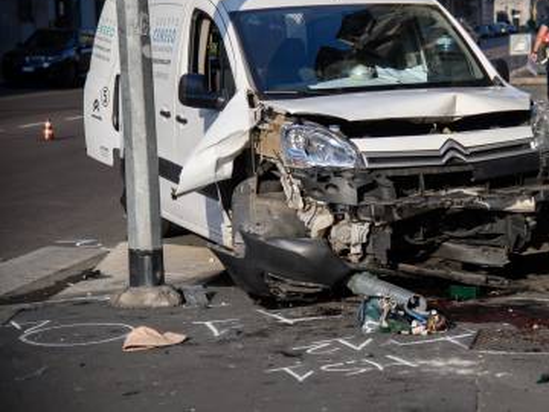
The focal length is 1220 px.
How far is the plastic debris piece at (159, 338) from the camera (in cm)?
667.2
